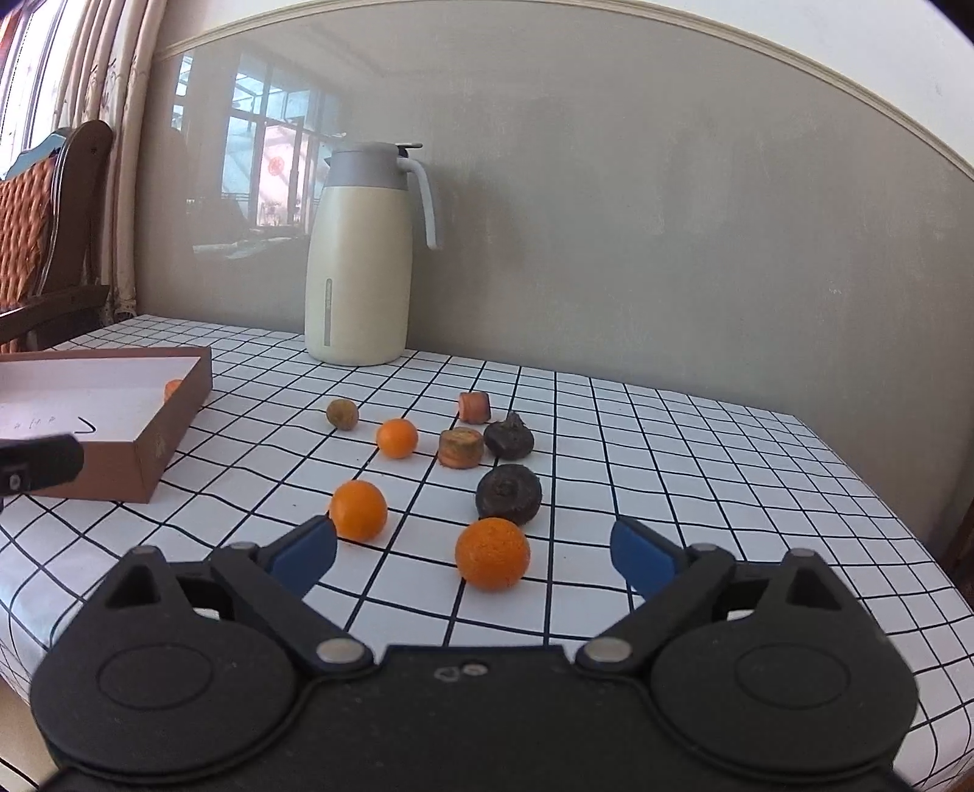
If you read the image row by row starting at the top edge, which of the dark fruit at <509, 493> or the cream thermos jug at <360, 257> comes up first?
the cream thermos jug
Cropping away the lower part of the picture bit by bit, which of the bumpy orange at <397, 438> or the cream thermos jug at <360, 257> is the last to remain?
the cream thermos jug
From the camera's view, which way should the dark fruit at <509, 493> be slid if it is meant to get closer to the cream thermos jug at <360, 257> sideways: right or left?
left
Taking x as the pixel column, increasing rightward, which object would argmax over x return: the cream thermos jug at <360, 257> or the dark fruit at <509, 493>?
the dark fruit
